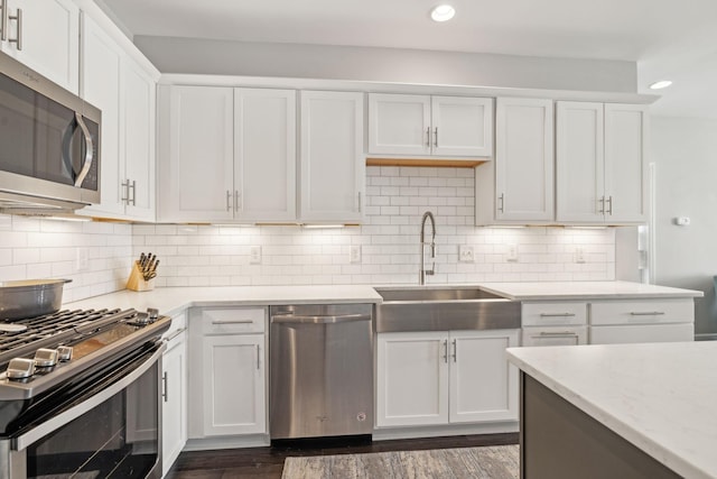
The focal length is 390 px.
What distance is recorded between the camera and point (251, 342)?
2254mm

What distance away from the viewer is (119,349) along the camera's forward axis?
1.25m

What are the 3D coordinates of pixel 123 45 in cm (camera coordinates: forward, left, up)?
(205, 124, 102)

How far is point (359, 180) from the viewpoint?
8.54 feet

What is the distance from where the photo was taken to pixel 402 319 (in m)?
2.35

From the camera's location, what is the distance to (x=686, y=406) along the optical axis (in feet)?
2.49

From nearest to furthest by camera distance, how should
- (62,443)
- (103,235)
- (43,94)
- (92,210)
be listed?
(62,443) → (43,94) → (92,210) → (103,235)

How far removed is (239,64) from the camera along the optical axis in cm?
279

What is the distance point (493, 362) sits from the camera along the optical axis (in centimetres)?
242

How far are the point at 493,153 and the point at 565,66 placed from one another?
3.49 ft

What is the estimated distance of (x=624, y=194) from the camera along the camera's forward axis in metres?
2.84

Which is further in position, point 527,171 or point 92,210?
point 527,171

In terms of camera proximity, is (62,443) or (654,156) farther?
(654,156)

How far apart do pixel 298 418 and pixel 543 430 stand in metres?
1.58

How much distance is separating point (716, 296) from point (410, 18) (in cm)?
490

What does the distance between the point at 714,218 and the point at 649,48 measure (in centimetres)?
301

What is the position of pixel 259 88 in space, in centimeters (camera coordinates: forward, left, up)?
(254, 65, 99)

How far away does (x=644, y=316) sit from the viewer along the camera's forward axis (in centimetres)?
251

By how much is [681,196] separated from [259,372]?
17.2ft

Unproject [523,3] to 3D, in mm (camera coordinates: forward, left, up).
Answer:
(2365, -1005, 1430)

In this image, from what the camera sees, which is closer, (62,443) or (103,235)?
(62,443)

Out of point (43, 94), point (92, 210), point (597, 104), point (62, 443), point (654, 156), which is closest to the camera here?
point (62, 443)

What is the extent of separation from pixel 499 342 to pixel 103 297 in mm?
2379
